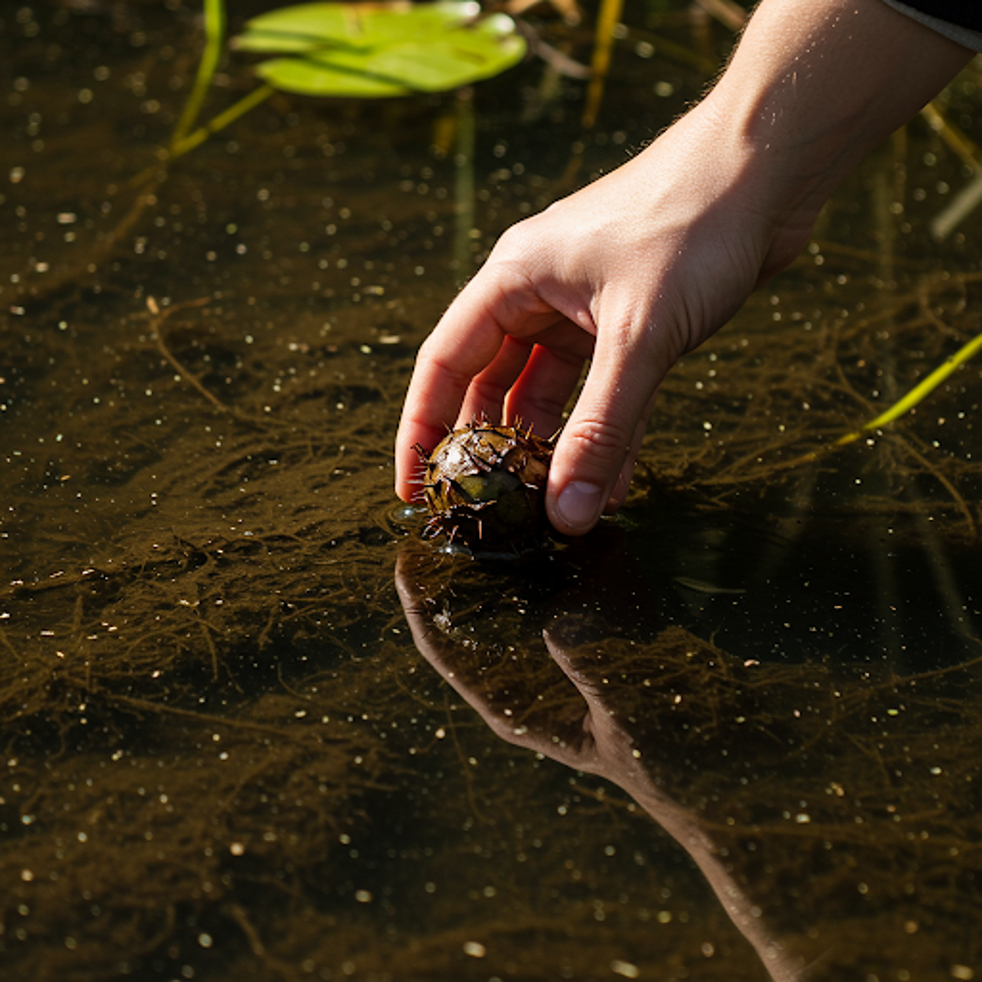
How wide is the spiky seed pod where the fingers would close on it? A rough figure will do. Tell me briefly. Close to 43 mm.
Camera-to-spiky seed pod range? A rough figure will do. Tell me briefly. 508 mm, roughly.
